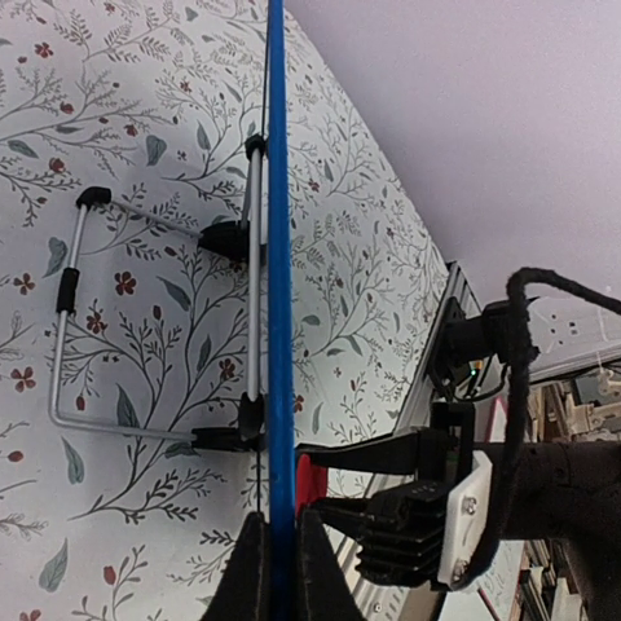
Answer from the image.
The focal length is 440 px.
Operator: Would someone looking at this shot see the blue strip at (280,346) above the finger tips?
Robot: Yes.
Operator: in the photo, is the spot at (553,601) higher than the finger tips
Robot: No.
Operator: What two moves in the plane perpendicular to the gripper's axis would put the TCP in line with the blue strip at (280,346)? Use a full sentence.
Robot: The horizontal and vertical correction to target the blue strip at (280,346) is 0.0 in left and 1.4 in up.
